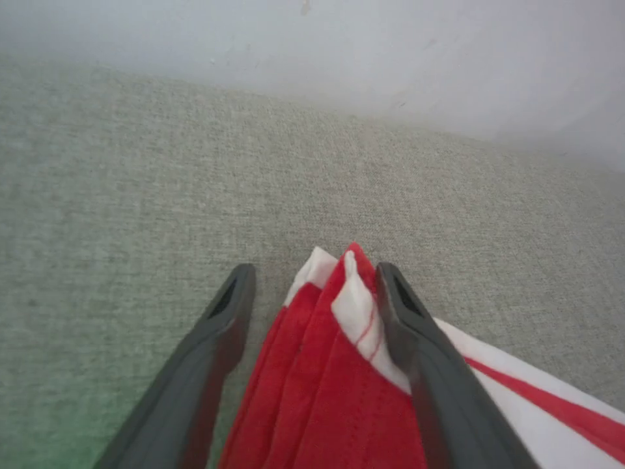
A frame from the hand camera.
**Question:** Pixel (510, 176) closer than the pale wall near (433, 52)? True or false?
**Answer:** True

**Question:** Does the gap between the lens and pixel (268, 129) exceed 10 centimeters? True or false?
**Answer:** True

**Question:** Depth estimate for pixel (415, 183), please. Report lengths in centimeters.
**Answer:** 17.4

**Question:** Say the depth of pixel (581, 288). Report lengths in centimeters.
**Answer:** 17.3

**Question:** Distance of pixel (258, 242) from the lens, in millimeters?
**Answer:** 124

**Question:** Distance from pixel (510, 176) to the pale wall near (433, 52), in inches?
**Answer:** 4.6

